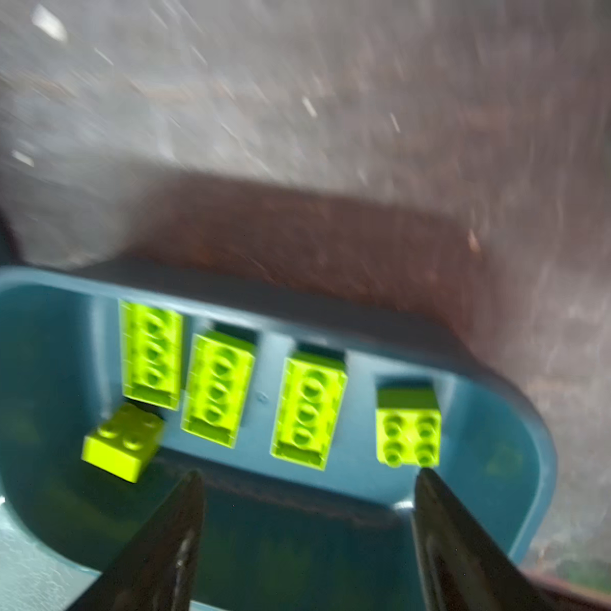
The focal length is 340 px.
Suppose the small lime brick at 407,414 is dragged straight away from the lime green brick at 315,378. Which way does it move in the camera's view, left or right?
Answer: right
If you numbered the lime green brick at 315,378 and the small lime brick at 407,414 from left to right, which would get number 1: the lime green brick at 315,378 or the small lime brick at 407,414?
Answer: the lime green brick
